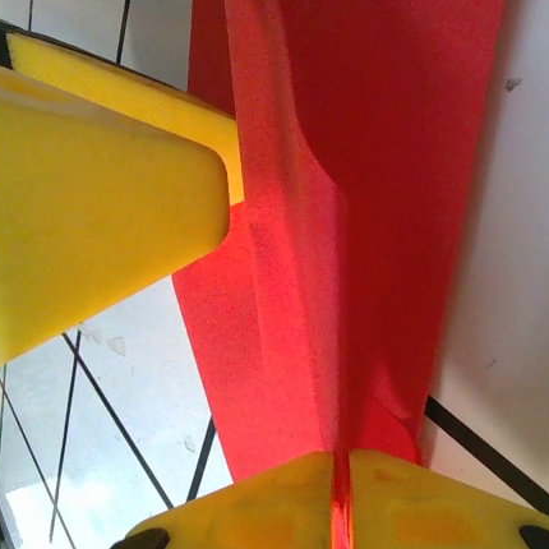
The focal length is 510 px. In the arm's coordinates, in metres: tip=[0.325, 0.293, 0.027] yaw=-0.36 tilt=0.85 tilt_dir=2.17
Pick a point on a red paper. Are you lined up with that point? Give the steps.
Red paper: at (355, 170)
Where the gripper would land if lowered straight down: (389, 455)
Error right in the picture ≈ 0.000 m
Error up in the picture ≈ 0.058 m
Picture right, in the arm's axes = (cos(yaw), sin(yaw)) = (cos(-0.36), sin(-0.36)) = (0.936, -0.352)
Picture up, in the arm's axes = (-sin(yaw), cos(yaw)) = (0.352, 0.936)
Move = error right · picture right + error up · picture up = 0.000 · (0.936, -0.352) + 0.058 · (0.352, 0.936) = (0.020, 0.054) m
Goal = tip + move = (0.325, 0.293) + (0.020, 0.054) = (0.345, 0.347) m
Length of the move = √(0.020² + 0.054²) = 0.058 m
Lined up (within 0.02 m)? 0.058 ≥ 0.02, so no
